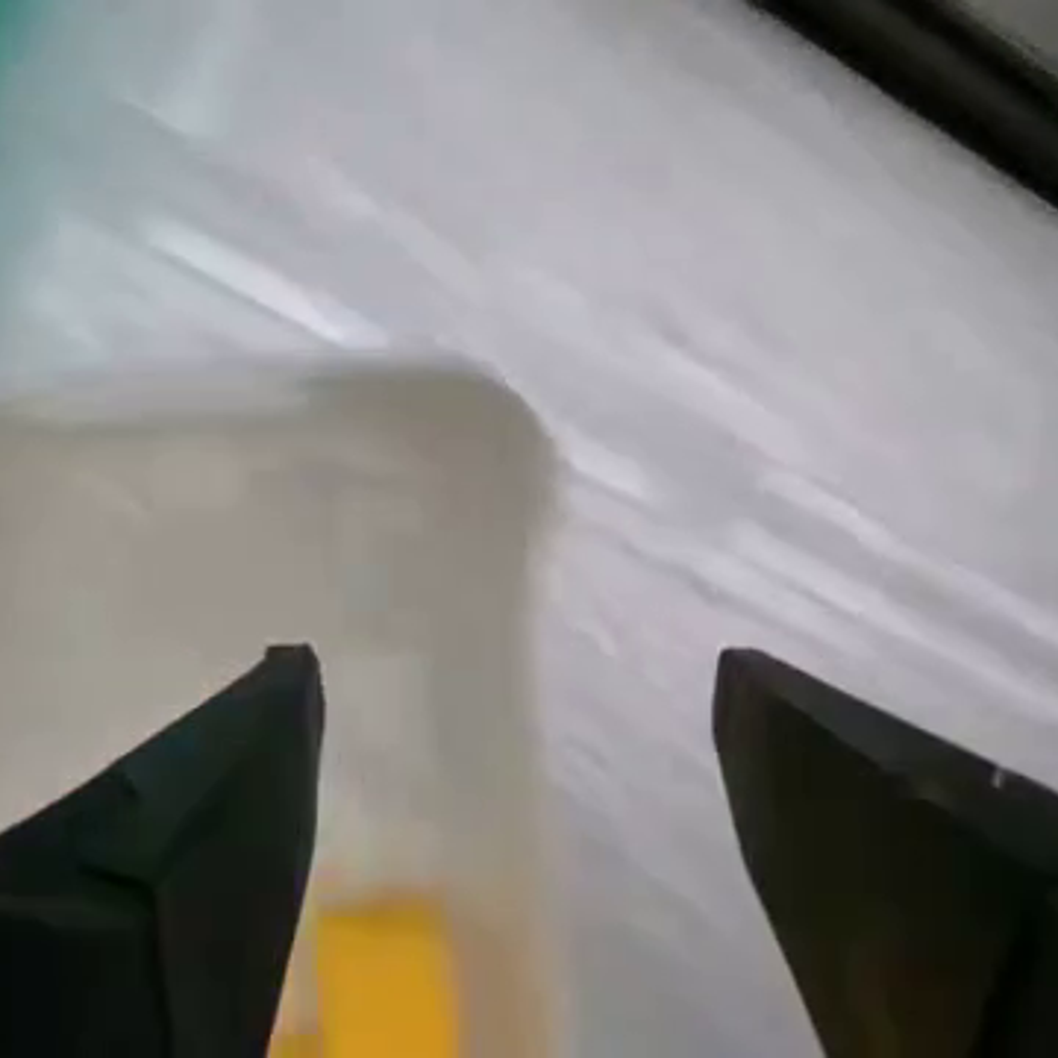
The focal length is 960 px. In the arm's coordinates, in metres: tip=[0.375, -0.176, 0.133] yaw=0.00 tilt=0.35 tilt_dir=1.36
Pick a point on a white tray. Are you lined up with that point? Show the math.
White tray: pixel (127, 427)
Where the gripper would land: (429, 589)
Gap right in the picture: about -0.075 m
Gap up in the picture: about 0.040 m
Picture right, in the arm's axes = (cos(yaw), sin(yaw)) = (cos(0.00), sin(0.00)) = (1.000, 0.000)
Picture up, in the arm's axes = (-sin(yaw), cos(yaw)) = (0.000, 1.000)
Move = gap right * picture right + gap up * picture up = -0.075 * (1.000, 0.000) + 0.040 * (0.000, 1.000) = (-0.075, 0.040) m
New position = tip + move = (0.375, -0.176) + (-0.075, 0.040) = (0.300, -0.136) m
Distance to move = sqrt((-0.075)^2 + 0.040^2) = 0.085 m
Lined up (within 0.02 m)? 0.085 >= 0.02, so no
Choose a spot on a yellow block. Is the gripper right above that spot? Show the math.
Yellow block: pixel (380, 985)
Where the gripper would land: (429, 589)
Gap right in the picture: about -0.013 m
Gap up in the picture: about -0.101 m
Picture right, in the arm's axes = (cos(yaw), sin(yaw)) = (cos(0.00), sin(0.00)) = (1.000, 0.000)
Picture up, in the arm's axes = (-sin(yaw), cos(yaw)) = (0.000, 1.000)
Move = gap right * picture right + gap up * picture up = -0.013 * (1.000, 0.000) + (-0.101) * (0.000, 1.000) = (-0.013, -0.101) m
New position = tip + move = (0.375, -0.176) + (-0.013, -0.101) = (0.362, -0.277) m
Distance to move = sqrt((-0.013)^2 + (-0.101)^2) = 0.102 m
Lined up (within 0.02 m)? 0.102 >= 0.02, so no
